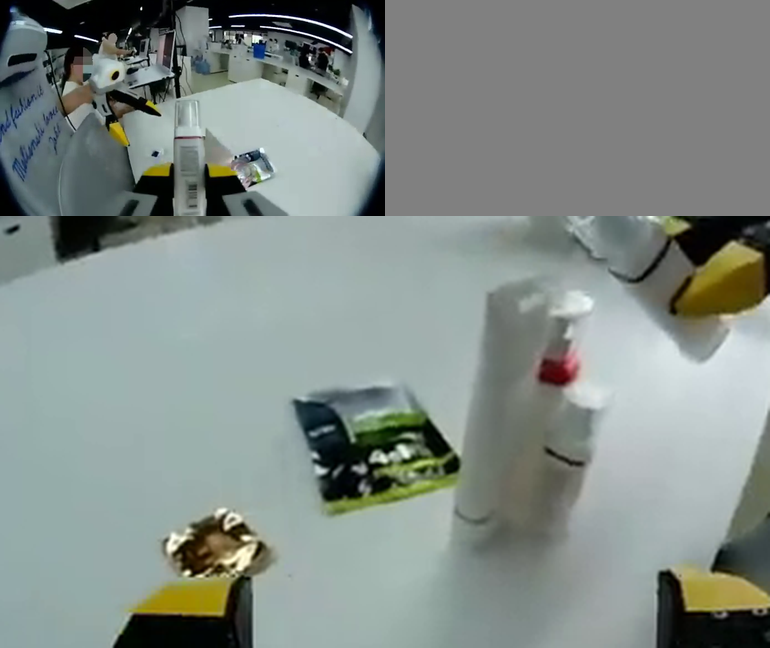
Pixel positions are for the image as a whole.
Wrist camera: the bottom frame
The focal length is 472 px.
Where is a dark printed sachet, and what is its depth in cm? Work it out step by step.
Location: (375, 445)
Edge pixels: (312, 459), (434, 424)
Span in the image = √((434 − 312)² + (459 − 424)²) = 127 px
Real span ≈ 11.2 cm
Depth = focal length × real span ÷ span in the image = 472 × 11.2 ÷ 127 = 41.6 cm
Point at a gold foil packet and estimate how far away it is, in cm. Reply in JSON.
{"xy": [216, 544], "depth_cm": 28.3}
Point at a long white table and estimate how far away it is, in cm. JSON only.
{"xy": [85, 434], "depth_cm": 35.1}
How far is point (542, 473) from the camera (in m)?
0.288
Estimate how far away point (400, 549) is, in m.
0.305
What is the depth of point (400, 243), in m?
0.935
